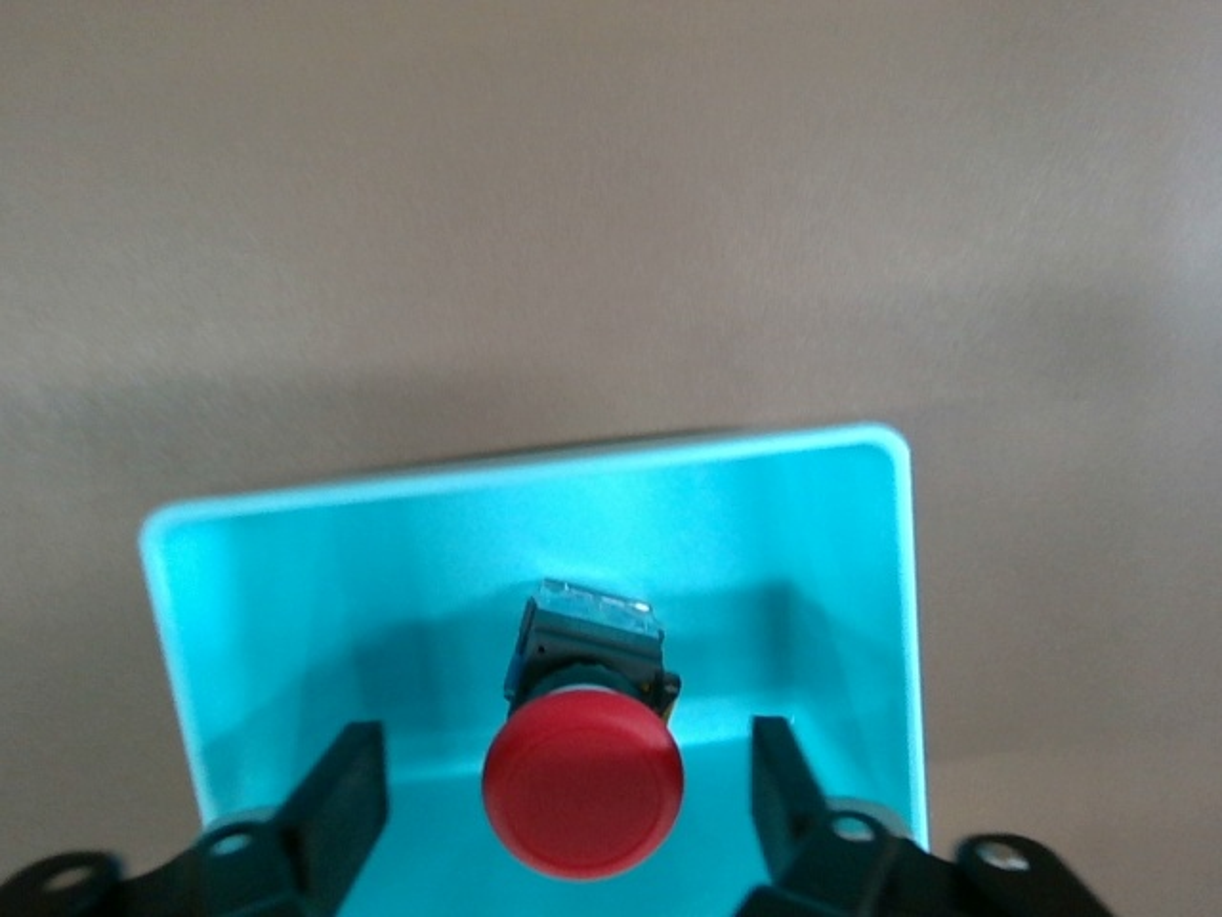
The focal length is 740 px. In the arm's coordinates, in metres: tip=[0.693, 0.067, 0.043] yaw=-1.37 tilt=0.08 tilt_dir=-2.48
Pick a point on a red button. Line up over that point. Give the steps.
Red button: pixel (583, 788)
Where the gripper would land: (570, 746)
Offset right in the picture ≈ 0.004 m
Offset up in the picture ≈ 0.007 m, ignoring height (the point only appears below the landing spot because of the viewpoint)
Picture right, in the arm's axes = (cos(yaw), sin(yaw)) = (cos(-1.37), sin(-1.37)) = (0.199, -0.980)
Picture up, in the arm's axes = (-sin(yaw), cos(yaw)) = (0.980, 0.199)
Move = offset right * picture right + offset up * picture up = 0.004 * (0.199, -0.980) + 0.007 * (0.980, 0.199) = (0.008, -0.003) m
New position = tip + move = (0.693, 0.067) + (0.008, -0.003) = (0.701, 0.064) m
Distance to move = sqrt(0.008^2 + (-0.003)^2) = 0.009 m
Lined up already (within 0.02 m)? 0.009 < 0.02, so yes
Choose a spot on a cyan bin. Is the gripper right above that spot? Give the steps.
Cyan bin: pixel (289, 595)
Where the gripper would land: (570, 746)
Offset right in the picture ≈ -0.066 m
Offset up in the picture ≈ 0.030 m
Picture right, in the arm's axes = (cos(yaw), sin(yaw)) = (cos(-1.37), sin(-1.37)) = (0.199, -0.980)
Picture up, in the arm's axes = (-sin(yaw), cos(yaw)) = (0.980, 0.199)
Move = offset right * picture right + offset up * picture up = -0.066 * (0.199, -0.980) + 0.030 * (0.980, 0.199) = (0.016, 0.071) m
New position = tip + move = (0.693, 0.067) + (0.016, 0.071) = (0.709, 0.138) m
Distance to move = sqrt(0.016^2 + 0.071^2) = 0.073 m
Lined up (within 0.02 m)? 0.073 >= 0.02, so no
